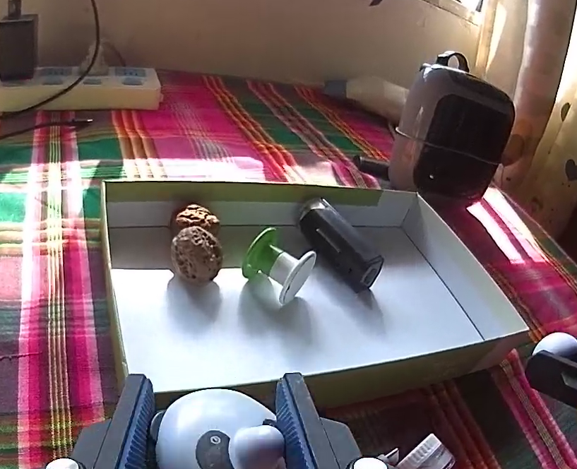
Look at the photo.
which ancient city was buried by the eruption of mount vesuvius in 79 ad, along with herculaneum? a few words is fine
pompeii
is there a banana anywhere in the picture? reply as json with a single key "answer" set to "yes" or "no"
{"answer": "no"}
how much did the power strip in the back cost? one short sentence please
i can't tell what it cost from a photo.
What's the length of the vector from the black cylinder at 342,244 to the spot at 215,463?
7.5 inches
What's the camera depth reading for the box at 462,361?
8.9 inches
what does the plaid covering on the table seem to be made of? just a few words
woven fabric
